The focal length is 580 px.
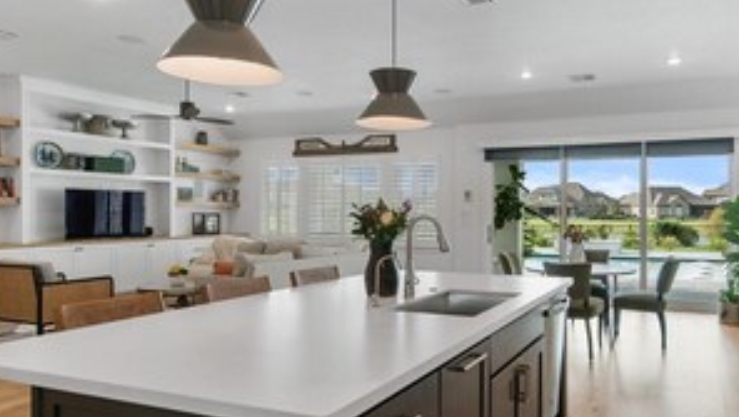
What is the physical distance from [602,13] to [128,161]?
702 centimetres

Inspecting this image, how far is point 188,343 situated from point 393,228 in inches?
42.4

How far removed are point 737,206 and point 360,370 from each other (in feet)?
19.5

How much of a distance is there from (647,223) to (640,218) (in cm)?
12

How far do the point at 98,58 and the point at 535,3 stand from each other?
14.9 ft

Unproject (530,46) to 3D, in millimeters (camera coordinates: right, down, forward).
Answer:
(1489, -1458, 5062)

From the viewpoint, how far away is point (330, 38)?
5.16m

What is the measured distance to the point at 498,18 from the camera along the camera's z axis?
14.4 ft

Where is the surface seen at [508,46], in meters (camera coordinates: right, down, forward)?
(1.29, -1.46, 5.10)

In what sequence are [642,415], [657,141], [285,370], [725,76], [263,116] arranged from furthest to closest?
[263,116]
[657,141]
[725,76]
[642,415]
[285,370]

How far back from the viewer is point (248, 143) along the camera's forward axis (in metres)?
10.6

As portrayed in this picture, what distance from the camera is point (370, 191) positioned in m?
9.46

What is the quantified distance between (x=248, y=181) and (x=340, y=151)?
1.98 m

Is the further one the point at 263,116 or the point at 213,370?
the point at 263,116

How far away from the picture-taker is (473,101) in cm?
751

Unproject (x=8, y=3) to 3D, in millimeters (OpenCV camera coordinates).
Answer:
(-2580, -1503, 4815)

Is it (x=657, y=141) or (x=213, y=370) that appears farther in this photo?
(x=657, y=141)

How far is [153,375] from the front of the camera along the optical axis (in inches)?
58.5

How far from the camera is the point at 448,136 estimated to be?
8.50 metres

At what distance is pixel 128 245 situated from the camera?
8424 millimetres

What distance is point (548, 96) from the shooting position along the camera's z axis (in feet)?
22.7

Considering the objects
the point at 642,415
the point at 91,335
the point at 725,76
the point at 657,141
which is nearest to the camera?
the point at 91,335

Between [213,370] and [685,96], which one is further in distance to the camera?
[685,96]
